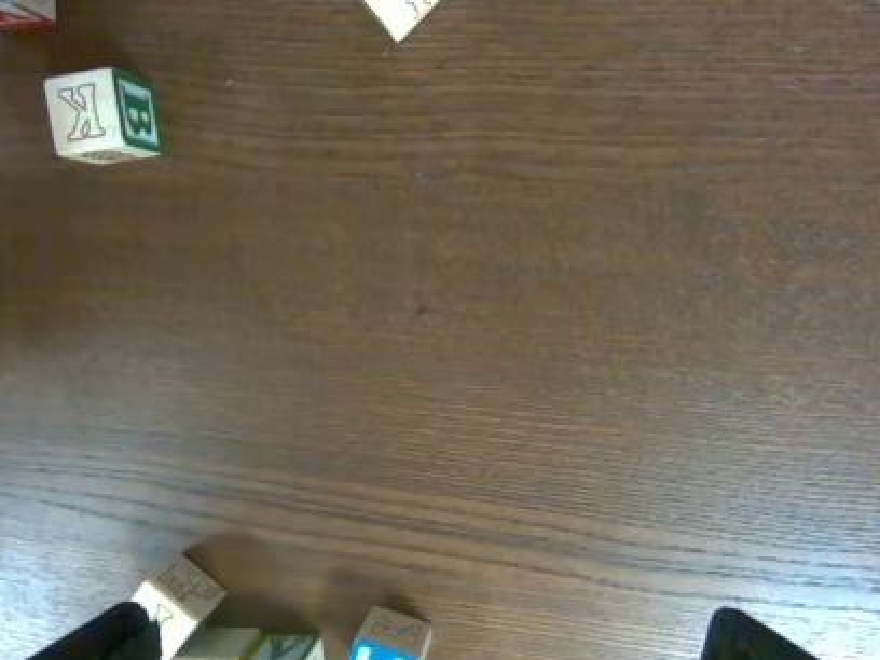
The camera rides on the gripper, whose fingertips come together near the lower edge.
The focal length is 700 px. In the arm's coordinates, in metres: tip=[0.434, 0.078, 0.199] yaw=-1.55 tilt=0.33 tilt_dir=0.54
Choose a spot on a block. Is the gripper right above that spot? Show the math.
Block: at (102, 111)
Where the gripper would land: (510, 399)
Offset right in the picture ≈ -0.162 m
Offset up in the picture ≈ 0.116 m
Picture right, in the arm's axes = (cos(yaw), sin(yaw)) = (cos(-1.55), sin(-1.55)) = (0.021, -1.000)
Picture up, in the arm's axes = (-sin(yaw), cos(yaw)) = (1.000, 0.021)
Move = offset right × picture right + offset up × picture up = -0.162 × (0.021, -1.000) + 0.116 × (1.000, 0.021) = (0.113, 0.164) m
New position = tip + move = (0.434, 0.078) + (0.113, 0.164) = (0.547, 0.242) m
Distance to move = √(0.113² + 0.164²) = 0.199 m
Lined up (within 0.02 m)? 0.199 ≥ 0.02, so no
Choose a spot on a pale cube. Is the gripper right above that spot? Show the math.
Pale cube: at (212, 650)
Where the gripper would land: (510, 399)
Offset right in the picture ≈ -0.132 m
Offset up in the picture ≈ -0.118 m
Picture right, in the arm's axes = (cos(yaw), sin(yaw)) = (cos(-1.55), sin(-1.55)) = (0.021, -1.000)
Picture up, in the arm's axes = (-sin(yaw), cos(yaw)) = (1.000, 0.021)
Move = offset right × picture right + offset up × picture up = -0.132 × (0.021, -1.000) + (-0.118) × (1.000, 0.021) = (-0.121, 0.130) m
New position = tip + move = (0.434, 0.078) + (-0.121, 0.130) = (0.313, 0.208) m
Distance to move = √((-0.121)² + 0.130²) = 0.178 m
Lined up (within 0.02 m)? 0.178 ≥ 0.02, so no
